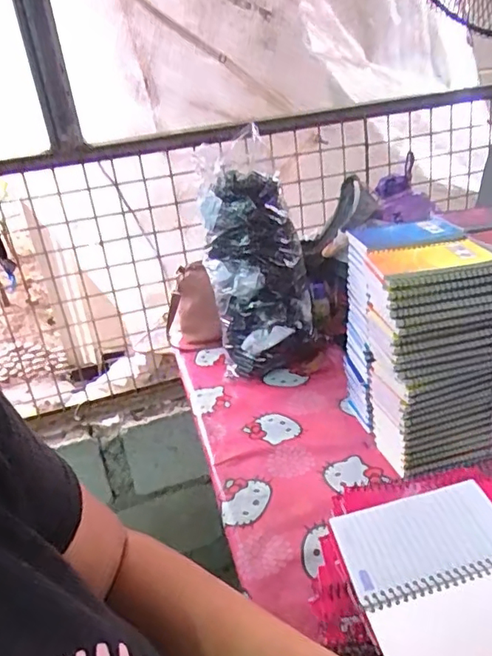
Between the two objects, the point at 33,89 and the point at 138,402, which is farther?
the point at 138,402

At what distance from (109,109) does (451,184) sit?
2.856 ft

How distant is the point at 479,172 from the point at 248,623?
1295 mm

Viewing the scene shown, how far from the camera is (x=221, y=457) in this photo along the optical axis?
77.3 cm

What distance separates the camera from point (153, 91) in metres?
1.189

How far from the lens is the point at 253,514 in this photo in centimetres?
67.2

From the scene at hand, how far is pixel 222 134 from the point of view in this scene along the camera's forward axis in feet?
3.332

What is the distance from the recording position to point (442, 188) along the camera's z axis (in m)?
1.371

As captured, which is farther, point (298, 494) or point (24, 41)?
point (24, 41)

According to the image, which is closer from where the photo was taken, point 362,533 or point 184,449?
point 362,533

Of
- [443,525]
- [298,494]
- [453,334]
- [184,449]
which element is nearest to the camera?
[443,525]

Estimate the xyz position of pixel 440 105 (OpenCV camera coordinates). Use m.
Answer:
(0.428, -0.489, 1.164)

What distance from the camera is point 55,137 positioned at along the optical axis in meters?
0.951

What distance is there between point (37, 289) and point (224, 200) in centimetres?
45.5

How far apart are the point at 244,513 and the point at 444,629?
0.338 metres

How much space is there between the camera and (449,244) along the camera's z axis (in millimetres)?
640

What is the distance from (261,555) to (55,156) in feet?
2.492

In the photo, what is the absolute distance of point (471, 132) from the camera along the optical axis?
4.105ft

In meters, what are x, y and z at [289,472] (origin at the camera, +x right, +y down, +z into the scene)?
(0.059, 0.196, 0.729)

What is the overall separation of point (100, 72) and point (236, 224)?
585 millimetres

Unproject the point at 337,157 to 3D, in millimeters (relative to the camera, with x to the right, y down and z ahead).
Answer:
(200, -374, 1170)

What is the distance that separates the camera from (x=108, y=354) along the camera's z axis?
3.955 ft

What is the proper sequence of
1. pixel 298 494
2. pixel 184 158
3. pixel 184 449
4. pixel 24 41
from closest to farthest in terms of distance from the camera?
pixel 298 494 < pixel 24 41 < pixel 184 158 < pixel 184 449
